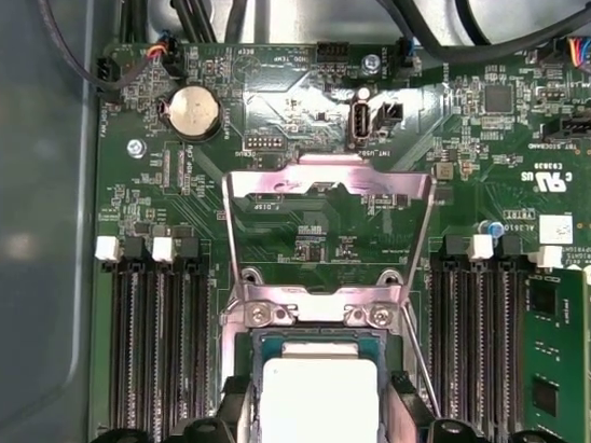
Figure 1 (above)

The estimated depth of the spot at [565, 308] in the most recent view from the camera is 14.2 centimetres.
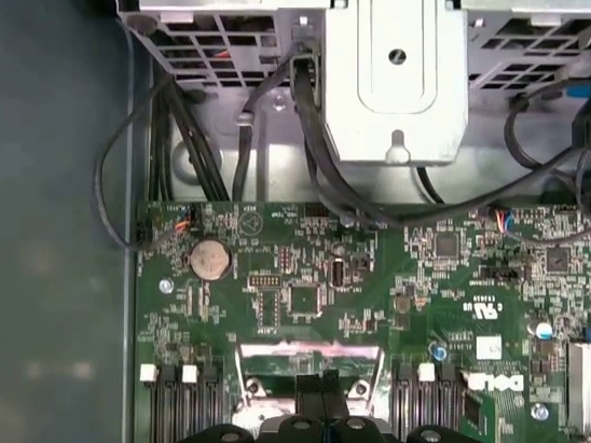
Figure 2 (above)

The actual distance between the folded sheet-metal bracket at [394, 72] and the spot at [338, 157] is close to 3.4 centimetres.
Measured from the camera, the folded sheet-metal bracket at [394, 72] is 14.3 centimetres away.
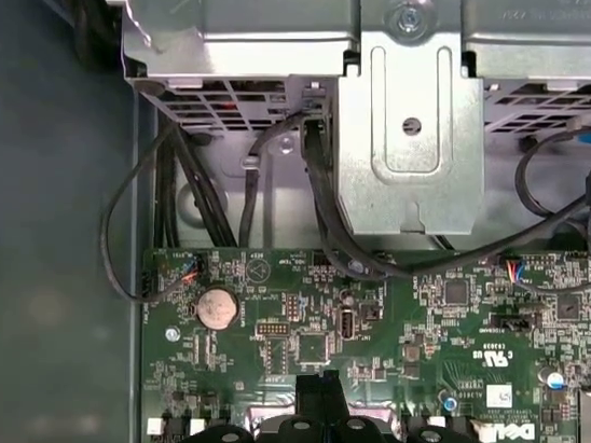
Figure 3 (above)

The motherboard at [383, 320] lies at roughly 22.1 centimetres from the camera.
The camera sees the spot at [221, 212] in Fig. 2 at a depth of 22.5 centimetres.
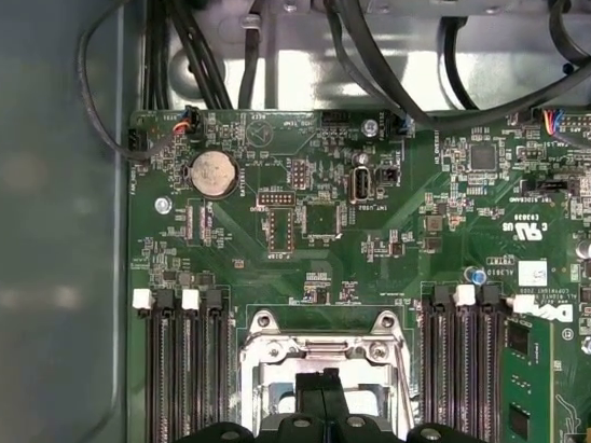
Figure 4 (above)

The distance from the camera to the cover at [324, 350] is 18.8 centimetres.
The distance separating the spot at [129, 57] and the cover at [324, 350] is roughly 16.2 centimetres.
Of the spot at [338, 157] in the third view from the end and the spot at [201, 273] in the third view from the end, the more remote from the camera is the spot at [201, 273] in the third view from the end.
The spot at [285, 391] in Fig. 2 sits 22.1 centimetres from the camera.
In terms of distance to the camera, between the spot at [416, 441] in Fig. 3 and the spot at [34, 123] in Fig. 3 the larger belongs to the spot at [34, 123] in Fig. 3.
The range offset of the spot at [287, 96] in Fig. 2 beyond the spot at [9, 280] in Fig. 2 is 10.5 centimetres.
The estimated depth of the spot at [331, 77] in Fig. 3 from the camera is 14.4 centimetres.
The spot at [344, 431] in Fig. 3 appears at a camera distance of 10.3 centimetres.
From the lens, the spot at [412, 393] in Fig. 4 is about 19.1 centimetres away.
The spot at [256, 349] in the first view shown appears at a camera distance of 16.3 centimetres.
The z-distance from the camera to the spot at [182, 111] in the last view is 19.6 centimetres.
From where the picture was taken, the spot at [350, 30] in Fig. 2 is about 14.3 centimetres away.
